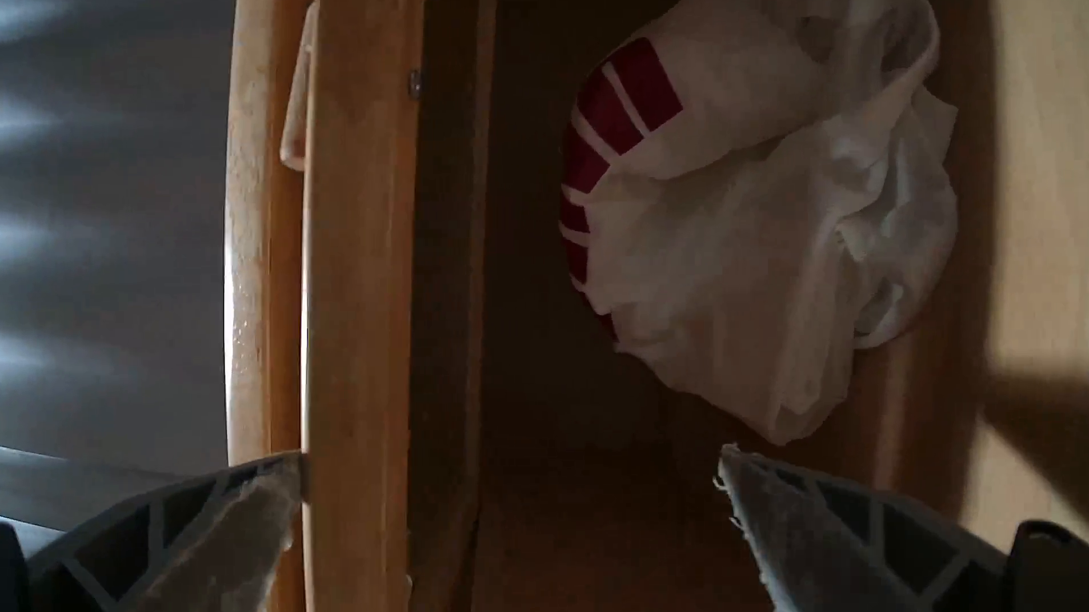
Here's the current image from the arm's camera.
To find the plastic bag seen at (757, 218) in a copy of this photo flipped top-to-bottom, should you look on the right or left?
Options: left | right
right
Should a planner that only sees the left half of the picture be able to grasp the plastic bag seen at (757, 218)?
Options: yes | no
no
